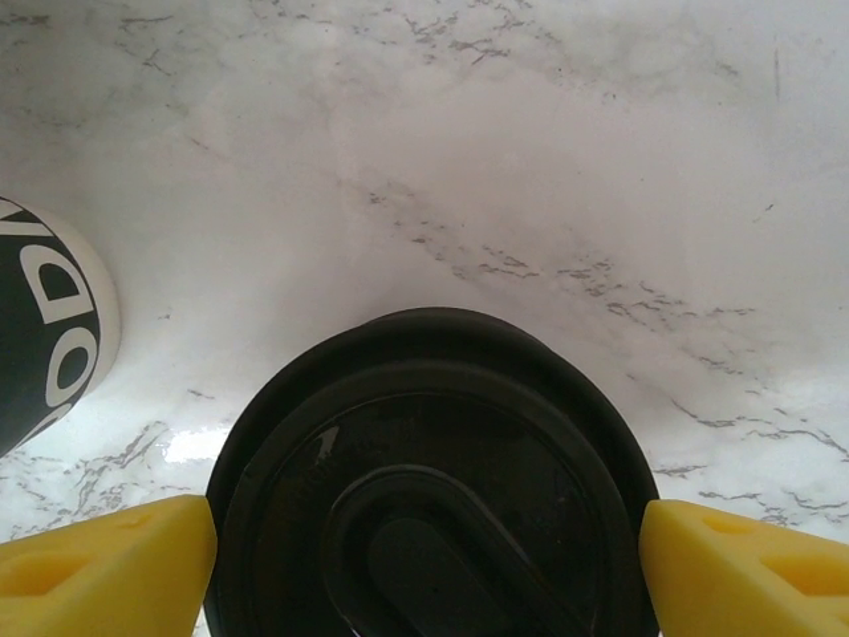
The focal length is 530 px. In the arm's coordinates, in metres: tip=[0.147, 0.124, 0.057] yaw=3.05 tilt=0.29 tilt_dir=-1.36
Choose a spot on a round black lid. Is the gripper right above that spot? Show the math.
Round black lid: at (425, 491)
Spot straight below the gripper: (426, 521)
Gap right in the picture ≈ 0.000 m
Gap up in the picture ≈ 0.008 m
Picture right, in the arm's axes = (cos(yaw), sin(yaw)) = (cos(3.05), sin(3.05)) = (-0.996, 0.091)
Picture up, in the arm's axes = (-sin(yaw), cos(yaw)) = (-0.091, -0.996)
Move = gap right · picture right + gap up · picture up = 0.000 · (-0.996, 0.091) + 0.008 · (-0.091, -0.996) = (-0.001, -0.008) m
Target = tip + move = (0.147, 0.124) + (-0.001, -0.008) = (0.146, 0.116) m
Distance to move = √((-0.001)² + (-0.008)²) = 0.008 m
Lined up (within 0.02 m)? 0.008 < 0.02, so yes
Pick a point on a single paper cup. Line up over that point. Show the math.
Single paper cup: at (40, 332)
Spot straight below the gripper: (426, 521)
Gap right in the picture ≈ -0.086 m
Gap up in the picture ≈ 0.029 m
Picture right, in the arm's axes = (cos(yaw), sin(yaw)) = (cos(3.05), sin(3.05)) = (-0.996, 0.091)
Picture up, in the arm's axes = (-sin(yaw), cos(yaw)) = (-0.091, -0.996)
Move = gap right · picture right + gap up · picture up = -0.086 · (-0.996, 0.091) + 0.029 · (-0.091, -0.996) = (0.083, -0.037) m
Target = tip + move = (0.147, 0.124) + (0.083, -0.037) = (0.230, 0.087) m
Distance to move = √(0.083² + (-0.037)²) = 0.091 m
Lined up before the move (within 0.02 m)? 0.091 ≥ 0.02, so no
